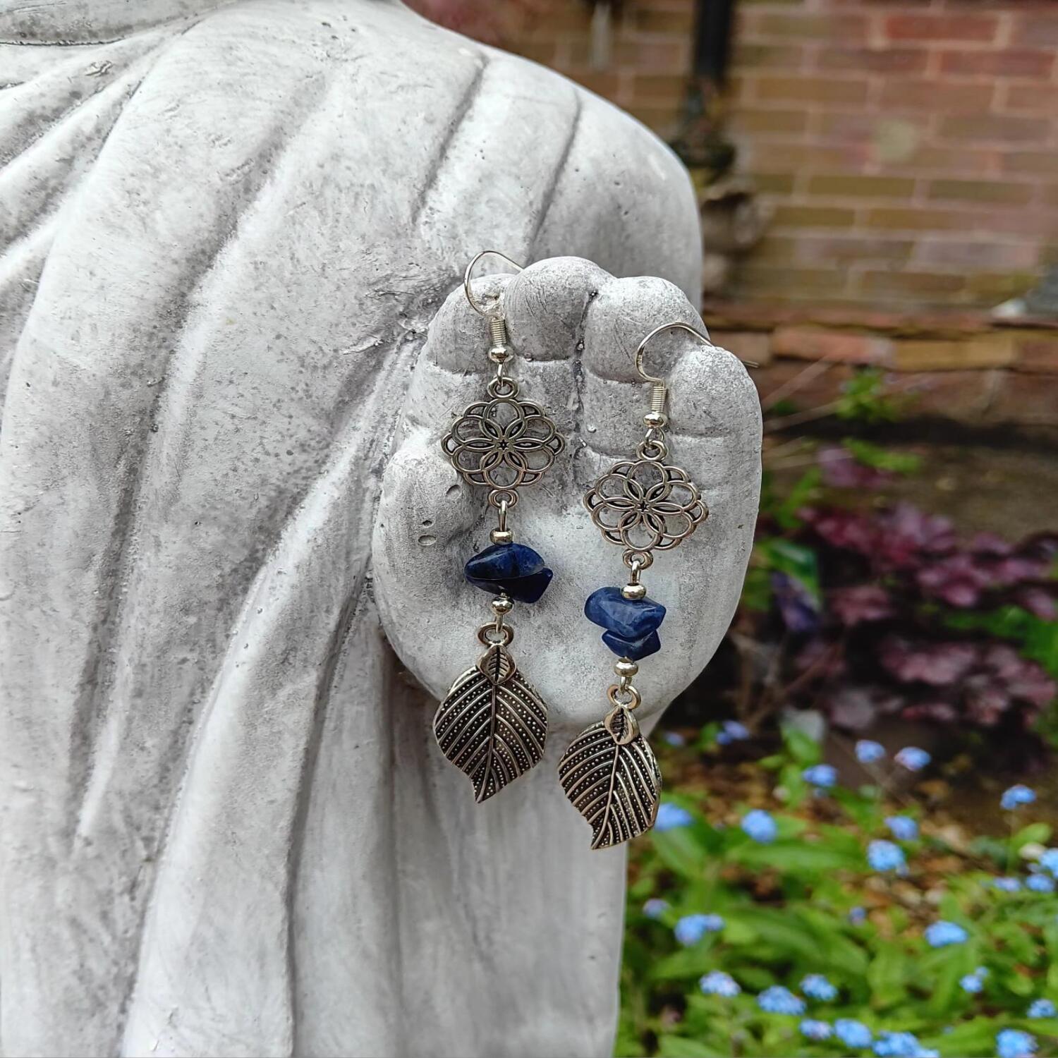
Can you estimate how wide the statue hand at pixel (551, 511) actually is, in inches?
1.7 in
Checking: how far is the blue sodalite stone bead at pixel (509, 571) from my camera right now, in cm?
17.9 cm
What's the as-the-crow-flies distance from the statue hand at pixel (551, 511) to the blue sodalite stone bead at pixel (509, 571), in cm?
1.0 cm
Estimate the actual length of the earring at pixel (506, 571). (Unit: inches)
2.5 in
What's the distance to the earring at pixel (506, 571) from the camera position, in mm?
179 mm
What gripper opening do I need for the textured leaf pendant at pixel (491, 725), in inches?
0.5 in
